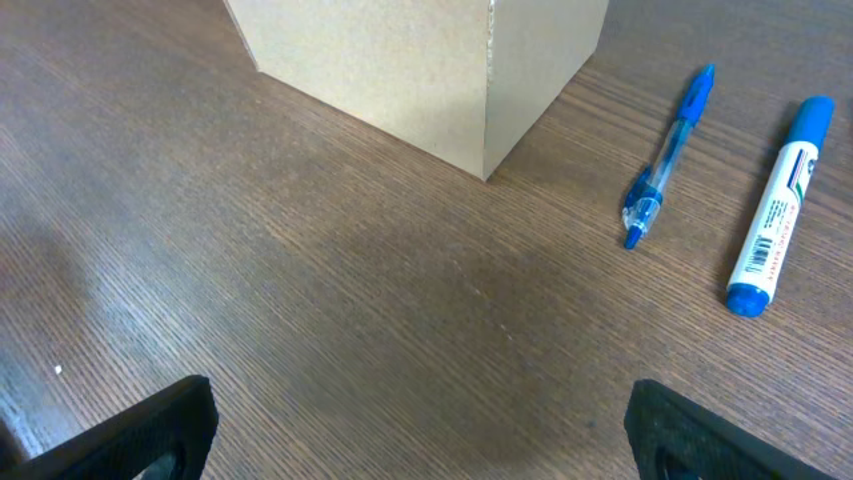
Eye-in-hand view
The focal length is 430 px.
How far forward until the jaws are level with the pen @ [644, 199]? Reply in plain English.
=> The axial distance from the jaws to the pen @ [644, 199] is 13 cm.
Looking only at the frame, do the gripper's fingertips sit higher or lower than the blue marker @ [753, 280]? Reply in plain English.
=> The gripper's fingertips are lower in the frame.
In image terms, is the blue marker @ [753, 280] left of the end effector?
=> No.
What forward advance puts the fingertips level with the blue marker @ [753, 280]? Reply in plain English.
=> The forward offset of the blue marker @ [753, 280] from the gripper's fingertips along the gripper's pointing direction is 8 cm.
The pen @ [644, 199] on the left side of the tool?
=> No.
